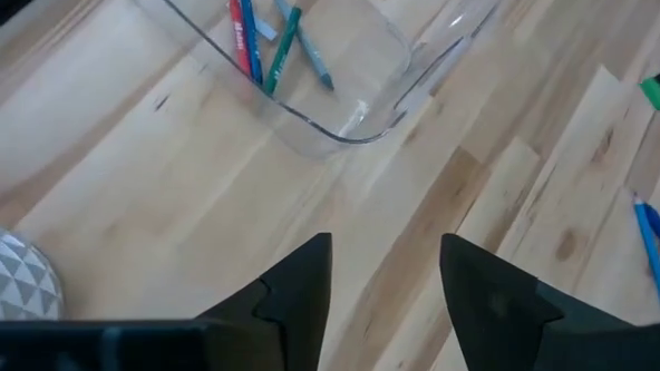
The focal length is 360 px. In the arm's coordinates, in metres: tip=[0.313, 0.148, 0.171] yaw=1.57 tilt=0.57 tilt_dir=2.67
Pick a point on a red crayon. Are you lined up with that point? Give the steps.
Red crayon: at (236, 15)
Going straight down, the gripper lands at: (308, 247)
Error right in the image ≈ -0.061 m
Error up in the image ≈ 0.182 m
Image right, in the arm's axes = (cos(yaw), sin(yaw)) = (cos(1.57), sin(1.57)) = (0.001, 1.000)
Image up, in the arm's axes = (-sin(yaw), cos(yaw)) = (-1.000, 0.001)
Move = error right × image right + error up × image up = -0.061 × (0.001, 1.000) + 0.182 × (-1.000, 0.001) = (-0.182, -0.061) m
Goal = tip + move = (0.313, 0.148) + (-0.182, -0.061) = (0.131, 0.087) m
Distance to move = √((-0.182)² + (-0.061)²) = 0.192 m
Lined up (within 0.02 m)? 0.192 ≥ 0.02, so no
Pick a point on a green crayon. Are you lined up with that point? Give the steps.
Green crayon: at (291, 29)
Going straight down, the gripper lands at: (308, 247)
Error right in the image ≈ -0.018 m
Error up in the image ≈ 0.176 m
Image right, in the arm's axes = (cos(yaw), sin(yaw)) = (cos(1.57), sin(1.57)) = (0.001, 1.000)
Image up, in the arm's axes = (-sin(yaw), cos(yaw)) = (-1.000, 0.001)
Move = error right × image right + error up × image up = -0.018 × (0.001, 1.000) + 0.176 × (-1.000, 0.001) = (-0.176, -0.018) m
Goal = tip + move = (0.313, 0.148) + (-0.176, -0.018) = (0.137, 0.130) m
Distance to move = √((-0.176)² + (-0.018)²) = 0.177 m
Lined up (within 0.02 m)? 0.177 ≥ 0.02, so no
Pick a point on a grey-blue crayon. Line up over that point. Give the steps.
Grey-blue crayon: at (283, 7)
Going straight down, the gripper lands at: (308, 247)
Error right in the image ≈ -0.025 m
Error up in the image ≈ 0.197 m
Image right, in the arm's axes = (cos(yaw), sin(yaw)) = (cos(1.57), sin(1.57)) = (0.001, 1.000)
Image up, in the arm's axes = (-sin(yaw), cos(yaw)) = (-1.000, 0.001)
Move = error right × image right + error up × image up = -0.025 × (0.001, 1.000) + 0.197 × (-1.000, 0.001) = (-0.197, -0.025) m
Goal = tip + move = (0.313, 0.148) + (-0.197, -0.025) = (0.116, 0.123) m
Distance to move = √((-0.197)² + (-0.025)²) = 0.199 m
Lined up to begin with (within 0.02 m)? 0.199 ≥ 0.02, so no
